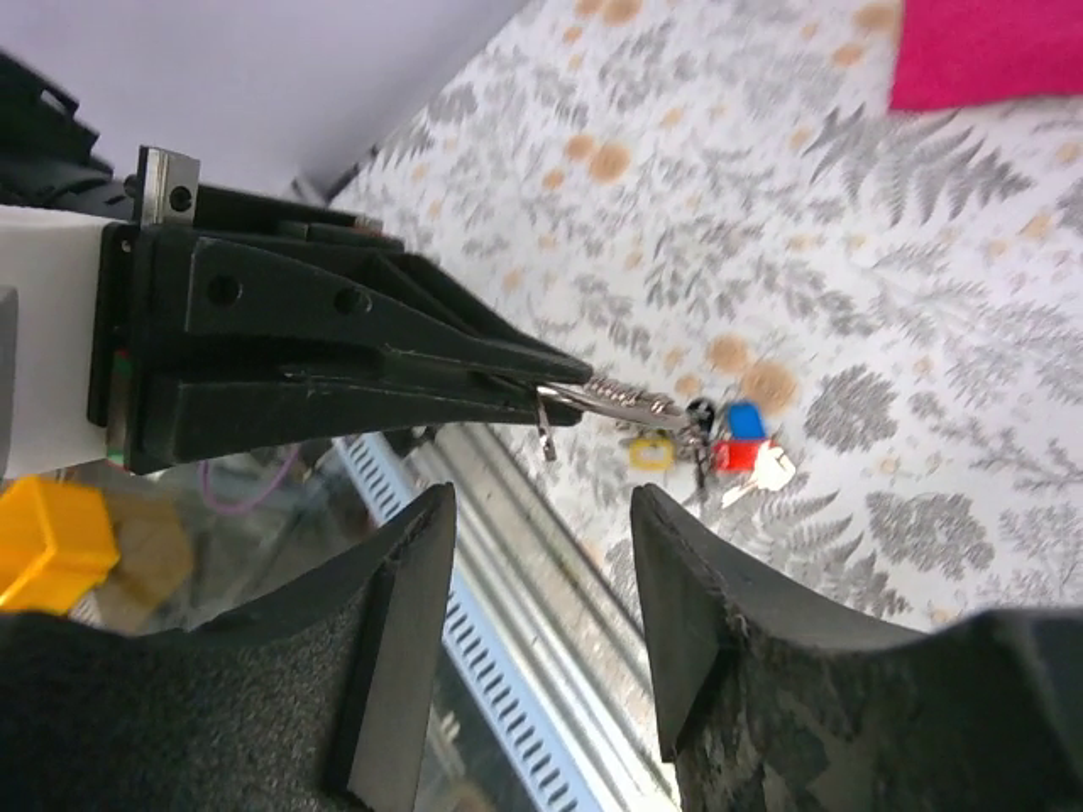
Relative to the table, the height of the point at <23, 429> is 396 millimeters.
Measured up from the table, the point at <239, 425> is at 363 millimeters.
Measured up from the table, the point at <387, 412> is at 330 millimeters.
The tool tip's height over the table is 341 millimeters.
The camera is 475 millimeters above the table.
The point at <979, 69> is 18 millimeters above the table.
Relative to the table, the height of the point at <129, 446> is 378 millimeters.
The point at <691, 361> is 0 millimeters above the table.
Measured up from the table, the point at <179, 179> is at 394 millimeters.
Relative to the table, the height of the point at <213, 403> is 372 millimeters.
